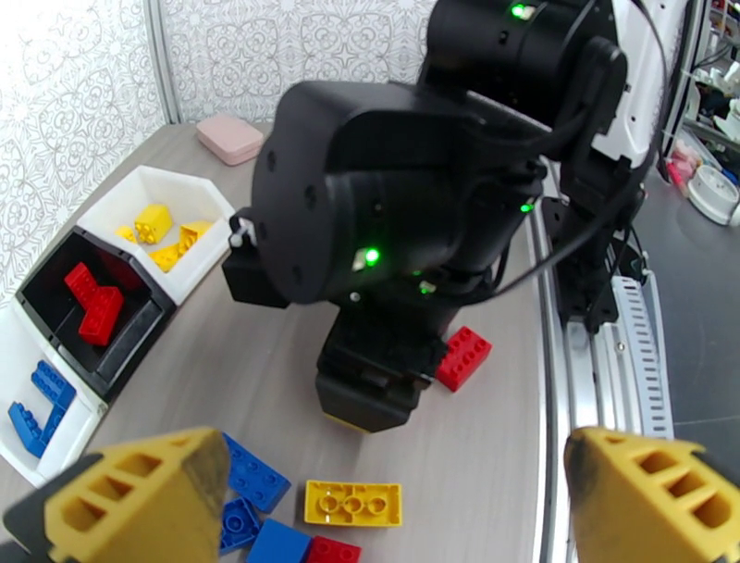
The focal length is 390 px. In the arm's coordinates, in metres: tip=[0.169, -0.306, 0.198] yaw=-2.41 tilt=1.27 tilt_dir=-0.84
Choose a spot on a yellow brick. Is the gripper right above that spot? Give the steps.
Yellow brick: pixel (354, 503)
Where the gripper would land: (390, 527)
Gap right in the image ≈ -0.024 m
Gap up in the image ≈ 0.019 m
Image right, in the arm's axes = (cos(yaw), sin(yaw)) = (cos(-2.41), sin(-2.41)) = (-0.744, -0.668)
Image up, in the arm's axes = (-sin(yaw), cos(yaw)) = (0.668, -0.744)
Move = gap right × image right + gap up × image up = -0.024 × (-0.744, -0.668) + 0.019 × (0.668, -0.744) = (0.031, 0.002) m
Goal = tip + move = (0.169, -0.306) + (0.031, 0.002) = (0.200, -0.304) m
Distance to move = √(0.031² + 0.002²) = 0.031 m
Lined up (within 0.02 m)? 0.031 ≥ 0.02, so no
